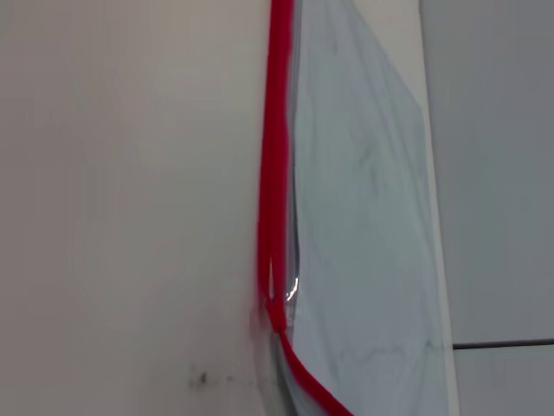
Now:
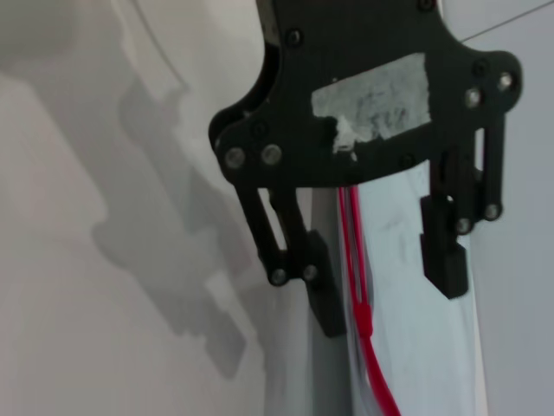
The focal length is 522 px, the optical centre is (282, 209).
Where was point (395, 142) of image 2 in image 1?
out of view
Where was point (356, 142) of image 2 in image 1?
out of view
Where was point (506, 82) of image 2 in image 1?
out of view
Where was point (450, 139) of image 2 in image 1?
out of view
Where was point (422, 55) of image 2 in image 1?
out of view
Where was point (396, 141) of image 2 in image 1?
out of view
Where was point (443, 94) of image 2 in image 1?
out of view
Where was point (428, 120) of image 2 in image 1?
out of view
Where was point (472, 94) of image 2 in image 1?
out of view
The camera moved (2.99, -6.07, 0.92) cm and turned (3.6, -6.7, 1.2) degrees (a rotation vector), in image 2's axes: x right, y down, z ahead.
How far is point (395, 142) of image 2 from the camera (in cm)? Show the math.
Match in image 1: out of view, so can't triangulate
Estimated depth ≈ 13.6 cm
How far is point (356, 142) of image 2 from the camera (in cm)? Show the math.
Match in image 1: out of view, so can't triangulate
Estimated depth ≈ 13.5 cm
